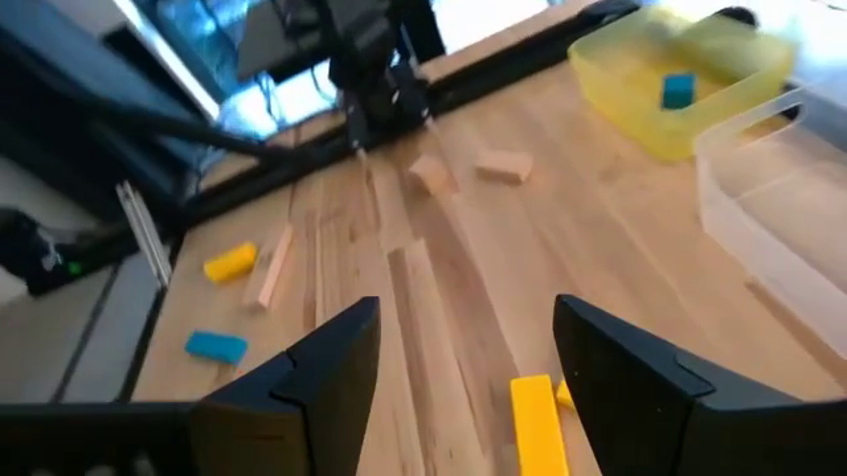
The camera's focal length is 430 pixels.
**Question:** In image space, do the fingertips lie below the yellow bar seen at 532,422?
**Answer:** No.

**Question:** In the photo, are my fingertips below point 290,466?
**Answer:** No.

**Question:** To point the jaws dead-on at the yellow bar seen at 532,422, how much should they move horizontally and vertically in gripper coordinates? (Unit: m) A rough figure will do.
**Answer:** It's 0.06 m to the right and 0.16 m down in the gripper's frame.

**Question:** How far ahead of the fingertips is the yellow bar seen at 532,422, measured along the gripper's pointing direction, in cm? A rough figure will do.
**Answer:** Close to 13 cm.

